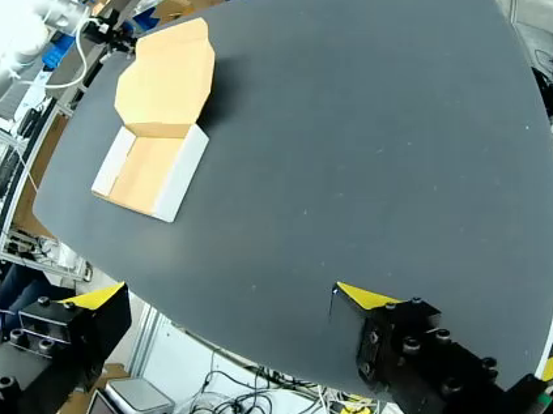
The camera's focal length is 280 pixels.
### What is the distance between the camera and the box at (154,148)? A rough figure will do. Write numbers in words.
Seventeen inches

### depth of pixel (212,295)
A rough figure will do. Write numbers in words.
Twelve inches

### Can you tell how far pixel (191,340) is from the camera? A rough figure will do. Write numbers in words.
Forty inches

